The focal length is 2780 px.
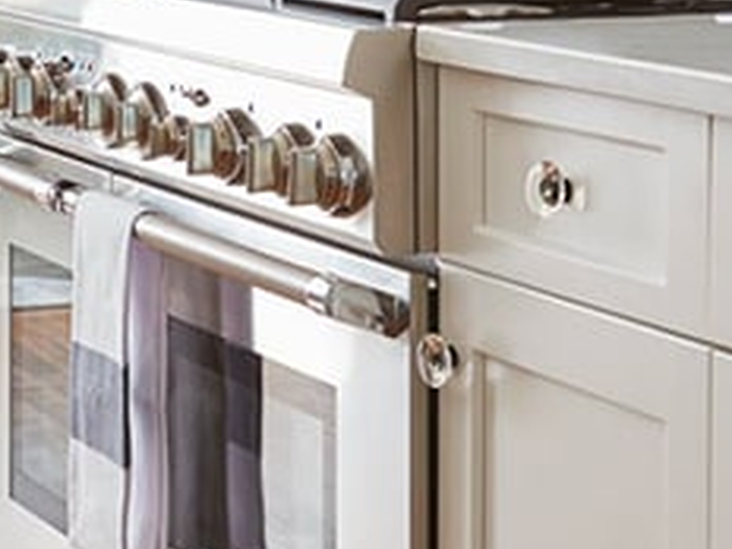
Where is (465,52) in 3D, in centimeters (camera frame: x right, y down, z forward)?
(8, -17, 220)

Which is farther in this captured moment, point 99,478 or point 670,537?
point 99,478

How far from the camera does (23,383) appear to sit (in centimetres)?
332

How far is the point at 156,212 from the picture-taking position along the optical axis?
278 centimetres

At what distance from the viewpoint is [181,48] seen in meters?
2.68

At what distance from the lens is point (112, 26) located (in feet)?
9.36

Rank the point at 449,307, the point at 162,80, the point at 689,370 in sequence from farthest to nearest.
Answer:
the point at 162,80 > the point at 449,307 > the point at 689,370

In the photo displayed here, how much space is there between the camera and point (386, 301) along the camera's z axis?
2332mm

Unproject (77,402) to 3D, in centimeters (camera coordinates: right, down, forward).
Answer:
(-31, 14, 299)

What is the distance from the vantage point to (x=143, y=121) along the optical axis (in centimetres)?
279

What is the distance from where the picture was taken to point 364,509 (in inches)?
94.7

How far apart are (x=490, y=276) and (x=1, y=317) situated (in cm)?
132

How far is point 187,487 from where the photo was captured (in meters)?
2.79

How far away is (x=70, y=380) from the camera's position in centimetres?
306

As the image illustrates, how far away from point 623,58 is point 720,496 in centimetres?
32

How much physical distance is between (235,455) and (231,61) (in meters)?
0.39

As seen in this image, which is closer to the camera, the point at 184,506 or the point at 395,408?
the point at 395,408

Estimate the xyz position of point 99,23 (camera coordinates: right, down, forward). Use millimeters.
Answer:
(-275, -259, 2894)

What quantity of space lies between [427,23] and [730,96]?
489 millimetres

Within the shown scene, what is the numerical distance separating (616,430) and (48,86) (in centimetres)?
119

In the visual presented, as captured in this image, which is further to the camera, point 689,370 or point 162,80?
point 162,80

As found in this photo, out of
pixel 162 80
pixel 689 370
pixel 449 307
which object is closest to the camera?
pixel 689 370

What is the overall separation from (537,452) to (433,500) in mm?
184
